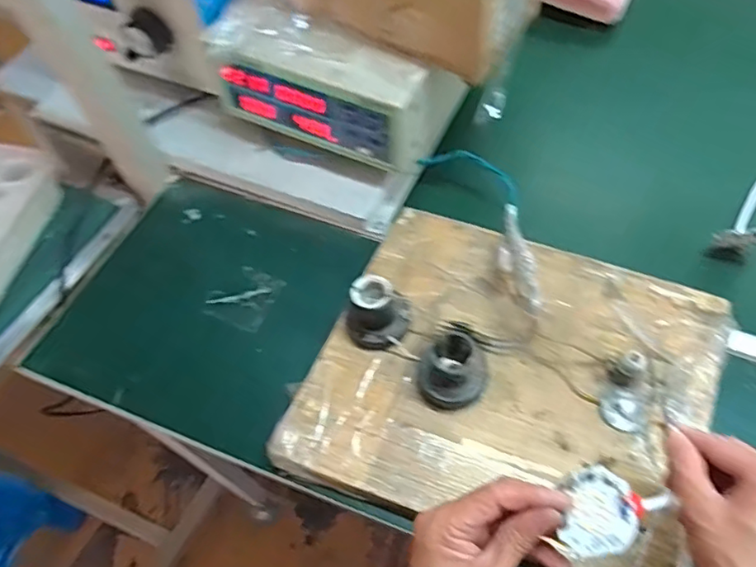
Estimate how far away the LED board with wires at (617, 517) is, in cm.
33.7
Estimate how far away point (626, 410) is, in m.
0.466
